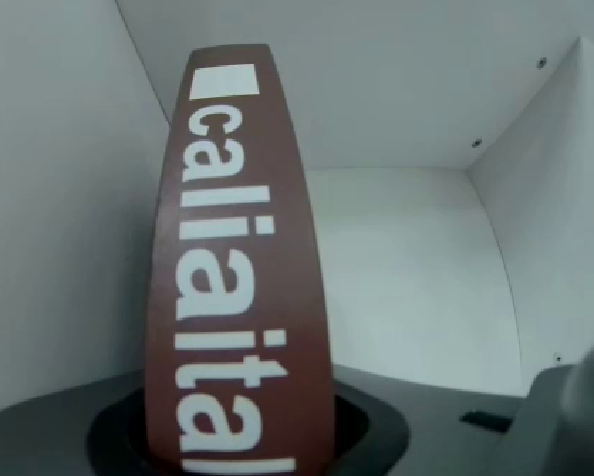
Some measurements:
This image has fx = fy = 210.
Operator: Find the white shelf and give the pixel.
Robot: (400, 255)
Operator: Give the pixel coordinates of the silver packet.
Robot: Silver packet not found.
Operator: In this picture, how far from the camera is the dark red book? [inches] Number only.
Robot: 2.2
